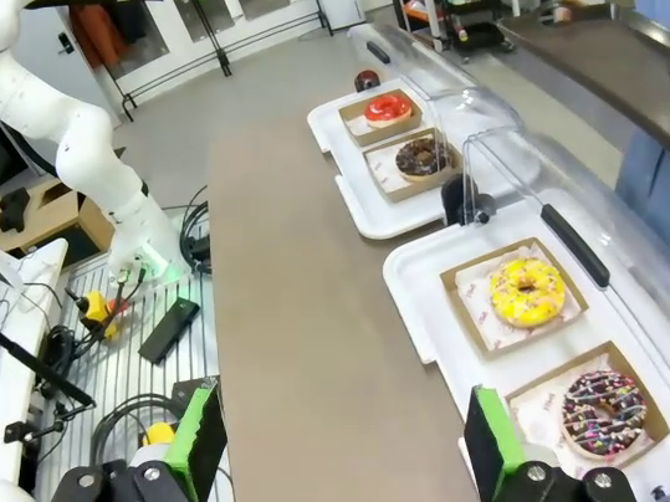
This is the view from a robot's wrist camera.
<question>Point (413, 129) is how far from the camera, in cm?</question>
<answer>Close to 85.5 cm.</answer>
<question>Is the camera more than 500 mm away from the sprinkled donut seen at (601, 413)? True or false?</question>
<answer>False.</answer>
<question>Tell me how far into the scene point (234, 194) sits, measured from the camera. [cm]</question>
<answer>Around 87.6 cm.</answer>
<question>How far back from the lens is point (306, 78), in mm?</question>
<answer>That's 3099 mm.</answer>
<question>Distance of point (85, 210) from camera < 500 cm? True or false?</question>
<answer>True.</answer>
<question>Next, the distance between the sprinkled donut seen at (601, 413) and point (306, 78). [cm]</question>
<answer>Around 309.7 cm.</answer>
